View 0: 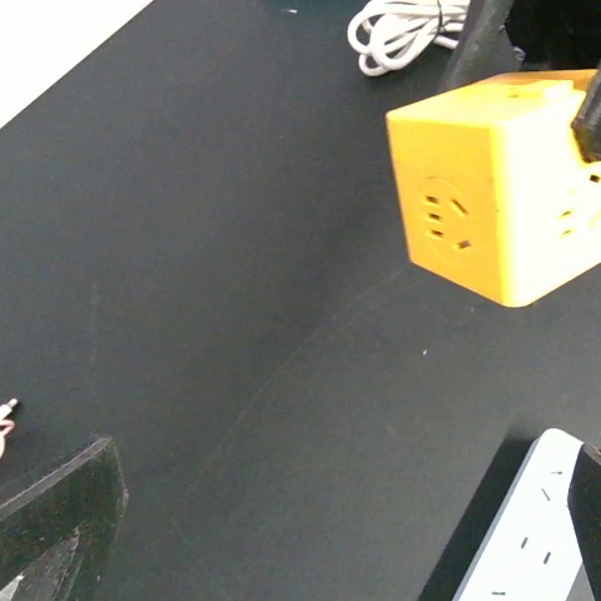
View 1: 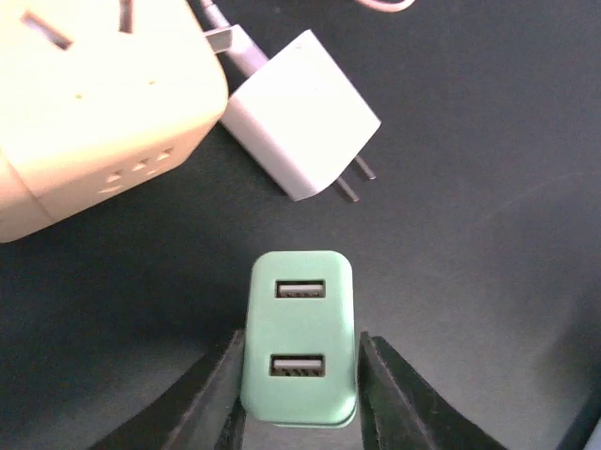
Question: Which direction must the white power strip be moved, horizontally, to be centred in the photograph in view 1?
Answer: right

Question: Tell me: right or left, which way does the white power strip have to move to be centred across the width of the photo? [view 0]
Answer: left

